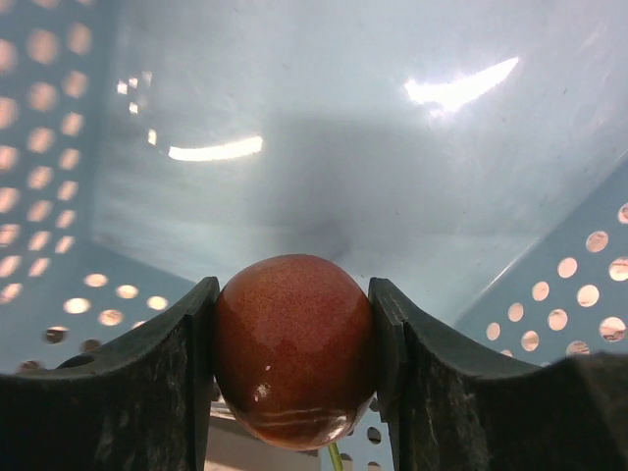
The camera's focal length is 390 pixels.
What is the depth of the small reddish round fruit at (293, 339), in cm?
11.5
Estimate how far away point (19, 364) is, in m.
0.144
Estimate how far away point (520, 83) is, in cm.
13.3
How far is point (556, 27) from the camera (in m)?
0.123
